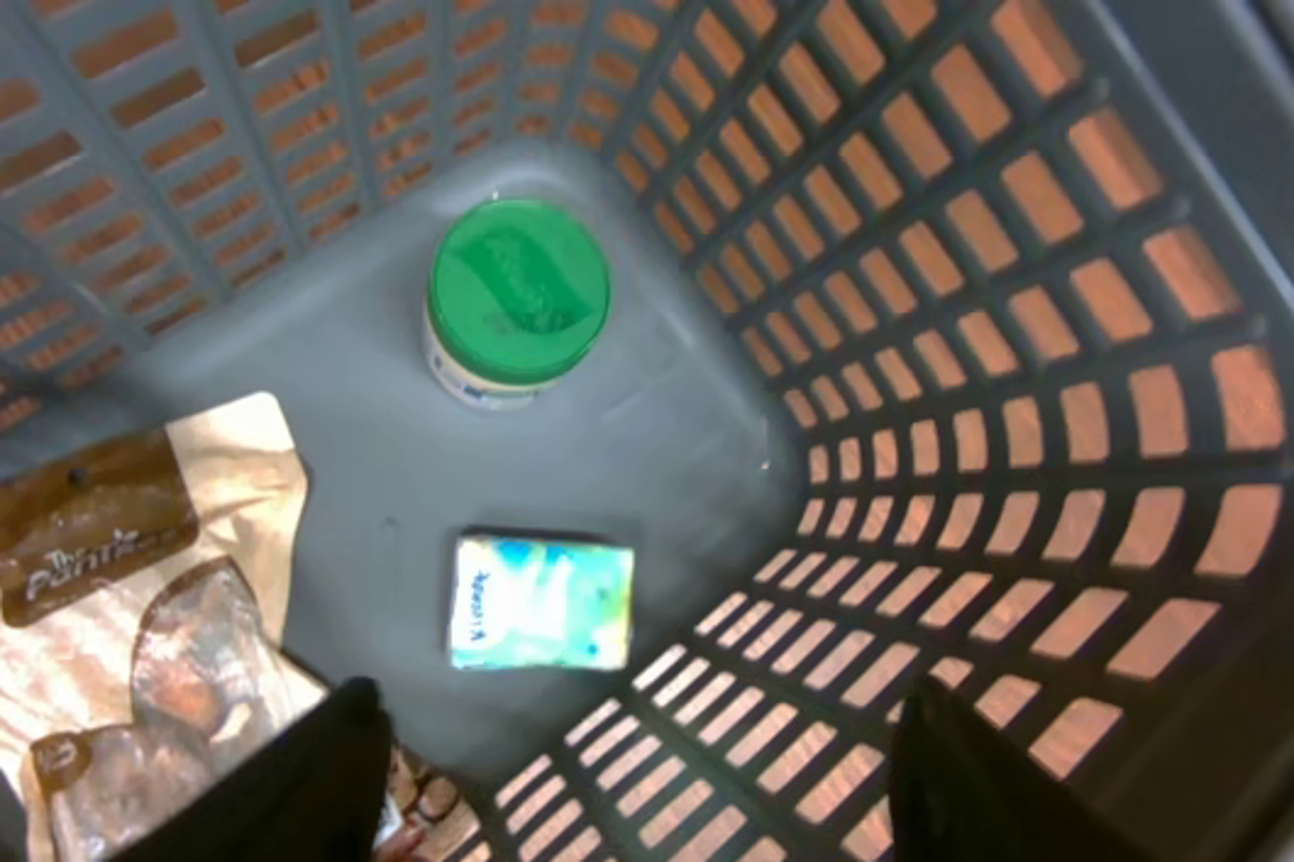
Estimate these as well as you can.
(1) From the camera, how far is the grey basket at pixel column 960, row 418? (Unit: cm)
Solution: 29.1 cm
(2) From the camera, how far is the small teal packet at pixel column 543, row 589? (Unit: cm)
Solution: 32.8 cm
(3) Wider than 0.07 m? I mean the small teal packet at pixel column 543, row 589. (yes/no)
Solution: no
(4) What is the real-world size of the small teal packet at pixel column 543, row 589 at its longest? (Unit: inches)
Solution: 2.9 in
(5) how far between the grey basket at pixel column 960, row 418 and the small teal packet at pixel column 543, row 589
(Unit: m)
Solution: 0.175 m
